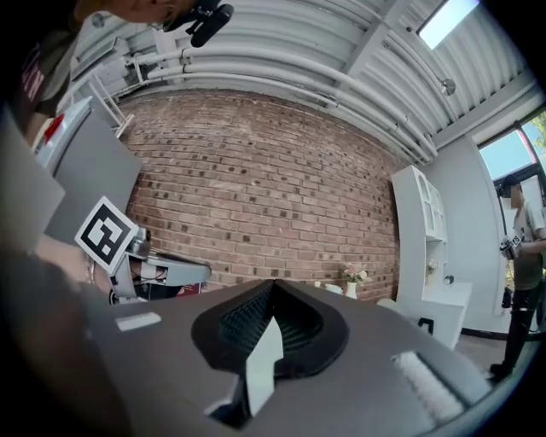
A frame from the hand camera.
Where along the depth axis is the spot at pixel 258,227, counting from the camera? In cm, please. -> 72.8 centimetres
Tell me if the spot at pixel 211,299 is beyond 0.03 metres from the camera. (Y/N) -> Y
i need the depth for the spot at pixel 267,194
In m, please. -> 0.784 metres
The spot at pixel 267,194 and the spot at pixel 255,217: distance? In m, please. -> 0.163 metres
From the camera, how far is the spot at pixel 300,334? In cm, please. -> 6.7 centimetres
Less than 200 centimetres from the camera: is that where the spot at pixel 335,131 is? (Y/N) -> Y
